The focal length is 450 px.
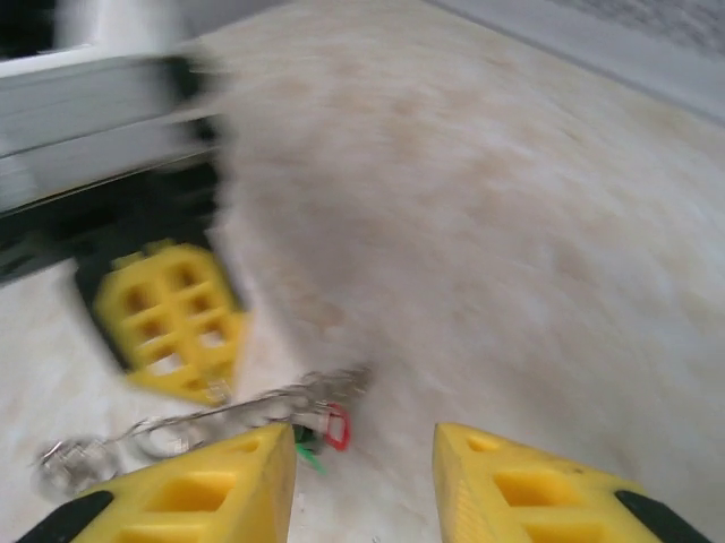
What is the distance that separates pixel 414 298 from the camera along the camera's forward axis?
0.340 meters

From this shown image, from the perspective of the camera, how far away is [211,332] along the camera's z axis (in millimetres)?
172

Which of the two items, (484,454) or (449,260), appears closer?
(484,454)

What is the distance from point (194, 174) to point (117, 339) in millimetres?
74

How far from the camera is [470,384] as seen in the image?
0.971ft

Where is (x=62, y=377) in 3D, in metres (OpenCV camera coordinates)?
(-0.218, 0.073, 0.321)

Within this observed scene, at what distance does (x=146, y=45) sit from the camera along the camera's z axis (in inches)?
3.90

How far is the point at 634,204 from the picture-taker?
1.249 ft

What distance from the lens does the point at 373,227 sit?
387 millimetres

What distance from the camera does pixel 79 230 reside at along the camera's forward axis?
0.478ft

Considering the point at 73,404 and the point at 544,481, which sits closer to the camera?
the point at 544,481

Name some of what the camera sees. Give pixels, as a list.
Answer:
- keyring (228, 413)

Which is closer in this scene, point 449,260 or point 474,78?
point 449,260

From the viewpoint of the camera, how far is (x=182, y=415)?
294 mm

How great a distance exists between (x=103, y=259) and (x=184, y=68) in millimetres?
75

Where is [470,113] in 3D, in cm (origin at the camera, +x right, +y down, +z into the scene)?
(11.6, -17.5, 47.6)

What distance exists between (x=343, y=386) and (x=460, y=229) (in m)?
0.169

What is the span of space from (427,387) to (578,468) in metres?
0.231
